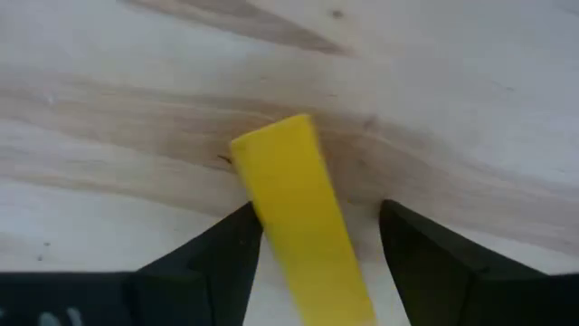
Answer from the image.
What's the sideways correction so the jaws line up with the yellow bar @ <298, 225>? 0.9 cm left
